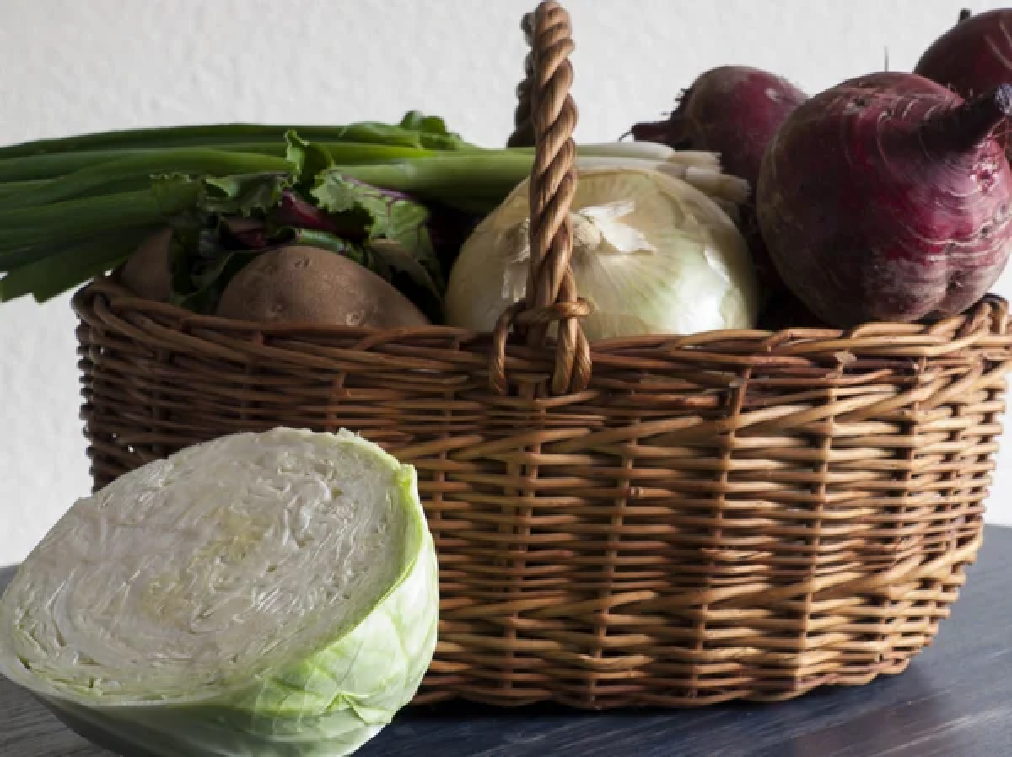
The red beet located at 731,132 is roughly 83mm across.
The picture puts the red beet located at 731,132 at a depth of 728mm.
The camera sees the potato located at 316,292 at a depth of 632mm.
